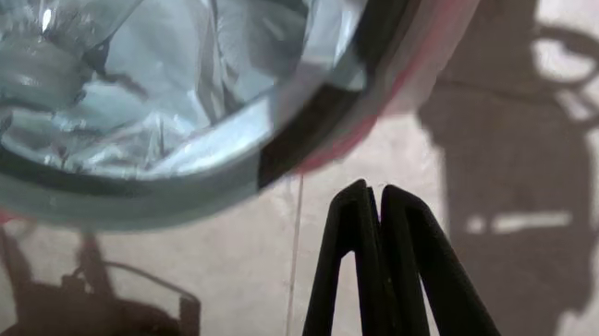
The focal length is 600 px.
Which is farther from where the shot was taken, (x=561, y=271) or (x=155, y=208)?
(x=561, y=271)

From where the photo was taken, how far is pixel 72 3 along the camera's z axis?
0.273 meters

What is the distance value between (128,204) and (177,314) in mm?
422

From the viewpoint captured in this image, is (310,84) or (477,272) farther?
(477,272)

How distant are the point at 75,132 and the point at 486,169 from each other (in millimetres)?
335

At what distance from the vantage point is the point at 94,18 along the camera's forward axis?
0.273 metres

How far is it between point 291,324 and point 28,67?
1.326ft

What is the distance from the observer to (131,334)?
0.592 metres

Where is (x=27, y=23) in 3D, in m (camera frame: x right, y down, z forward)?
(-0.114, -0.060, 0.264)

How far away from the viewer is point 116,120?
254mm

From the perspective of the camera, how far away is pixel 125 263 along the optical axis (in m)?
0.609

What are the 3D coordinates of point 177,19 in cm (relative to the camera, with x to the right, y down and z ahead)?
(-5.3, -6.3, 26.9)

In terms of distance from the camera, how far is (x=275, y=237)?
1.824ft

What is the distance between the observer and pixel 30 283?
0.651 metres

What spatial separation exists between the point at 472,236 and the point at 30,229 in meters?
0.441

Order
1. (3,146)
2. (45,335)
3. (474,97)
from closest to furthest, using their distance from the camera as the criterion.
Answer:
(3,146), (474,97), (45,335)

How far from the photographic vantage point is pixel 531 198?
48.3 cm

